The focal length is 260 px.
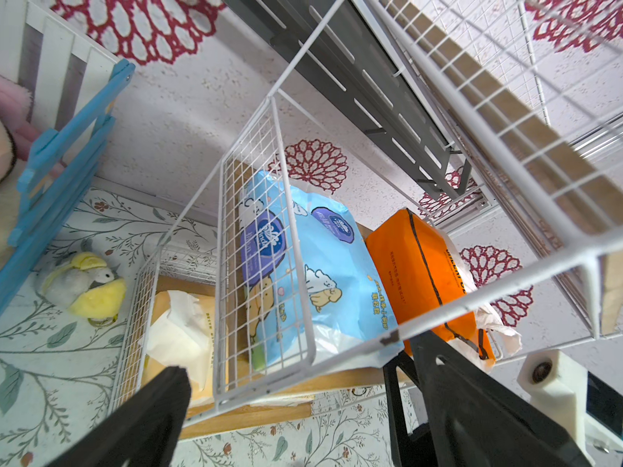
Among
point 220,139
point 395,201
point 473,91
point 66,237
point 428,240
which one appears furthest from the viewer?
point 395,201

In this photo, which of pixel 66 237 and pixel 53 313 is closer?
pixel 53 313

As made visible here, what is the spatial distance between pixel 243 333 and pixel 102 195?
0.38 m

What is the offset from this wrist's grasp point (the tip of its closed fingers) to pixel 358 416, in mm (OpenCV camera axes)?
(97, 307, 448)

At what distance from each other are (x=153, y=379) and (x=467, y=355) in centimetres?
24.5

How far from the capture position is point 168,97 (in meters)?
0.36

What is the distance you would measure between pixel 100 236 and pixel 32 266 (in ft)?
0.28

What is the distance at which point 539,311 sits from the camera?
60.1 cm

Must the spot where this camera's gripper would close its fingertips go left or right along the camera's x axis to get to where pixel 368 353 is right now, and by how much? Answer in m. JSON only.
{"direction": "right", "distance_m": 0.018}

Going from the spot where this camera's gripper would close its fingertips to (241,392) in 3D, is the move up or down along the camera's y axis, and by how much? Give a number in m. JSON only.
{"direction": "down", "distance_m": 0.024}

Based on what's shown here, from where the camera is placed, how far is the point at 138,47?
1.016 feet

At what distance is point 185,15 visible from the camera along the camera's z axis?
0.29 metres

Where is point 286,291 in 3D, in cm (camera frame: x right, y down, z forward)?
(-1.4, 3.1, 14.9)

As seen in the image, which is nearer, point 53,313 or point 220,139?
point 53,313

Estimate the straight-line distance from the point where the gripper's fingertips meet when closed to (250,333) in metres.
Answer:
0.07

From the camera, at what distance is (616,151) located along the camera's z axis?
1.848 feet

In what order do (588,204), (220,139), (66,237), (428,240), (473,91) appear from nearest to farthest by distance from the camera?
(588,204) < (473,91) < (428,240) < (66,237) < (220,139)

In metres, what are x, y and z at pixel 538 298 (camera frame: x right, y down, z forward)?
(0.533, 0.143, 0.606)

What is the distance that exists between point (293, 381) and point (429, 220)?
29.52 inches

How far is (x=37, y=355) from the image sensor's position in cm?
27.4

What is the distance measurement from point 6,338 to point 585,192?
0.44 meters

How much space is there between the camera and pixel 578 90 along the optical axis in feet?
1.57

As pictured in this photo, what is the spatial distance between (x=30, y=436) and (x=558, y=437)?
0.41 meters

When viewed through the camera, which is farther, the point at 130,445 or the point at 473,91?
the point at 473,91

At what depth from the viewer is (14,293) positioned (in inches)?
10.78

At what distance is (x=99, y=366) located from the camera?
0.30 meters

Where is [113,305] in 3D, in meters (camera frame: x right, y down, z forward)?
(-0.230, 0.079, 0.308)
